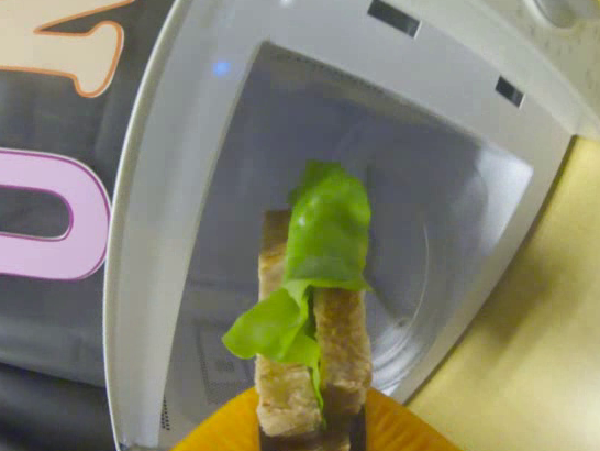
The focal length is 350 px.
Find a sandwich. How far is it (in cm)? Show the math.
Pixel: (298, 332)
Edge pixels: (241, 316), (363, 314)
Apparent size = sqrt((363 - 241)^2 + (316 - 314)^2) = 122 px
Real size ≈ 3.8 cm
Distance = focal length * real size / apparent size = 350 * 3.8 / 122 = 10.9 cm
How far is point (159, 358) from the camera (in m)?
0.14
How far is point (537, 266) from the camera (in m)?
0.21
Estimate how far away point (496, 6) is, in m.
0.09
